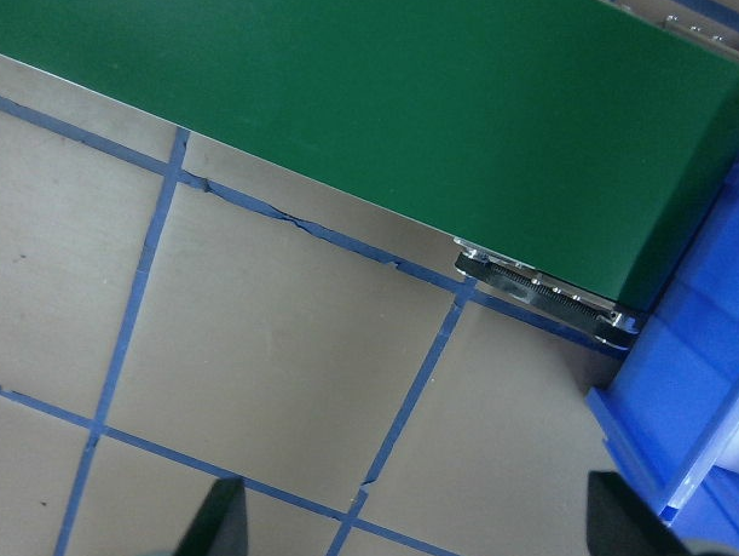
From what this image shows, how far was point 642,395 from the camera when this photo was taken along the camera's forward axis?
394mm

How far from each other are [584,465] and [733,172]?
0.854 ft

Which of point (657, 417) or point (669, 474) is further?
point (657, 417)

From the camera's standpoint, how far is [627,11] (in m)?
0.303

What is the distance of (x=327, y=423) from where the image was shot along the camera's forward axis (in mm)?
479

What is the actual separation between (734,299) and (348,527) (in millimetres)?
367

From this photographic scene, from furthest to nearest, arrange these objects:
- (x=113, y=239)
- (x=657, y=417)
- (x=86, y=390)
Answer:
(x=86, y=390), (x=113, y=239), (x=657, y=417)

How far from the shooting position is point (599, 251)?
343 millimetres

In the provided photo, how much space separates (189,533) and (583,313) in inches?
12.05

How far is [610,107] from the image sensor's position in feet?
1.042

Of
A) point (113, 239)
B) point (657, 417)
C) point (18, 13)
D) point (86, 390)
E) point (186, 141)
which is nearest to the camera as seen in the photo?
point (18, 13)

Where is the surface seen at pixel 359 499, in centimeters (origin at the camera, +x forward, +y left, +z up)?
(50.2, 0.9, -19.8)

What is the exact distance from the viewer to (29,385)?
0.486 m

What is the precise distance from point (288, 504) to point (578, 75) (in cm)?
41.9

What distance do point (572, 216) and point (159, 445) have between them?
393 millimetres

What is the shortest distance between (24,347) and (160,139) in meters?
0.220

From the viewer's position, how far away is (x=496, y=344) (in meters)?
0.445

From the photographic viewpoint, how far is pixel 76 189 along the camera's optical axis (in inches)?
16.80

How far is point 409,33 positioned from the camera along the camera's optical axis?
0.312m

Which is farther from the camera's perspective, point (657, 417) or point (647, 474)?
point (657, 417)

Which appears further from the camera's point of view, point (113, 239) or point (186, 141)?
point (113, 239)

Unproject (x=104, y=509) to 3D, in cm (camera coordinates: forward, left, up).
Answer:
(52.5, 24.8, -21.7)

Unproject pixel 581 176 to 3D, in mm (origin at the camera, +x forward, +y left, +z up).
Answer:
(330, -124, 60)
